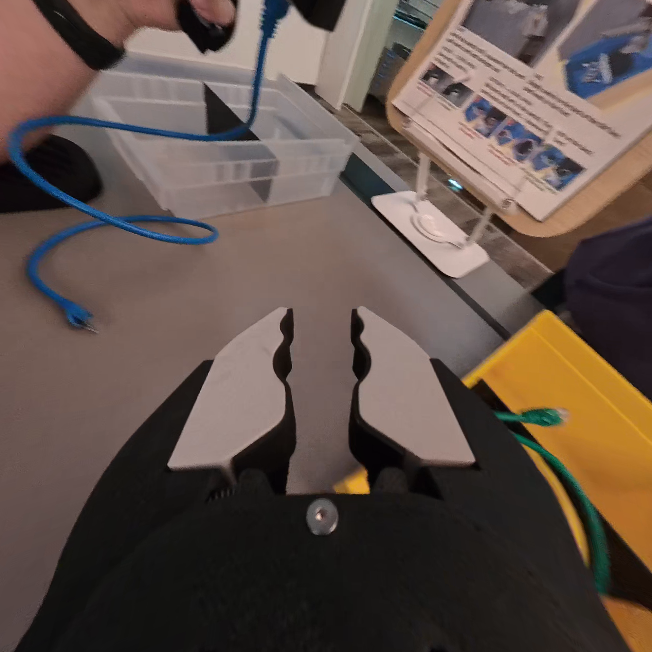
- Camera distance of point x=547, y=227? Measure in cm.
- ~34.9 cm
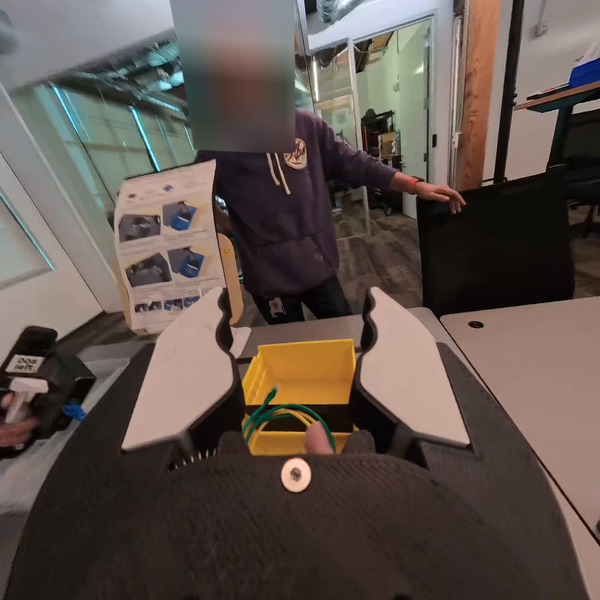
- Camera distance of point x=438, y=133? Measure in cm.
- ~337.8 cm
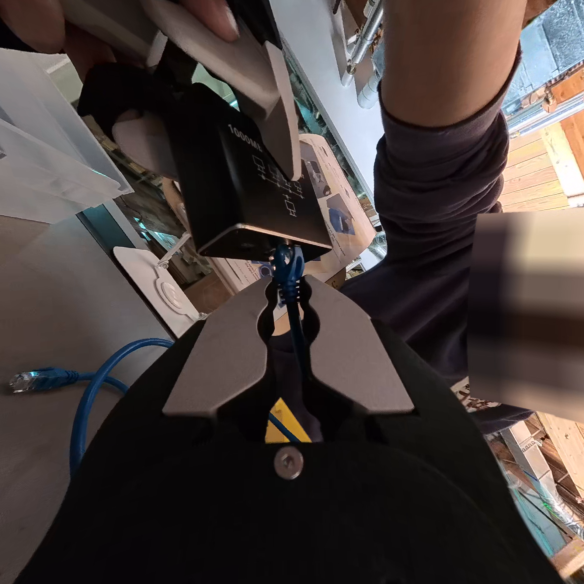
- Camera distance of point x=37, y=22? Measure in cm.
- ~9.0 cm
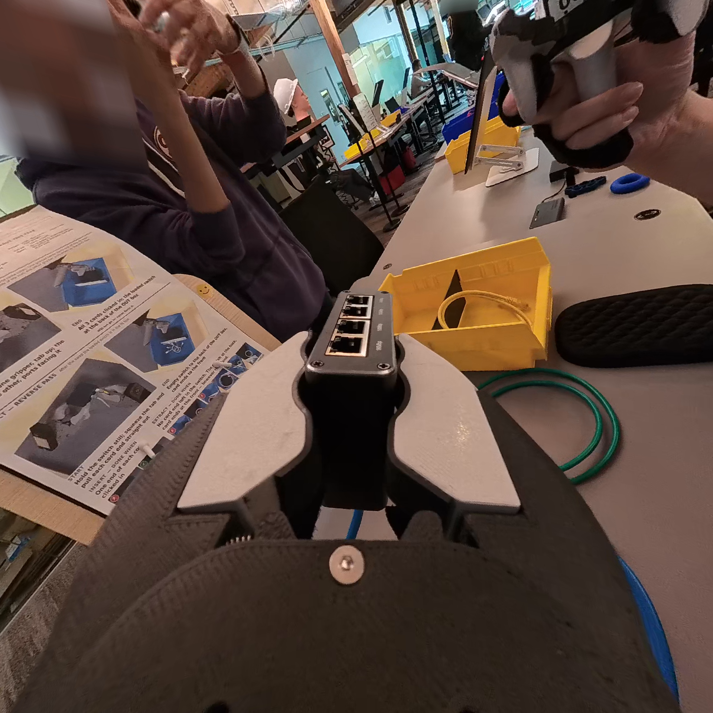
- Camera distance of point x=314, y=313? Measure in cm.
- ~71.9 cm
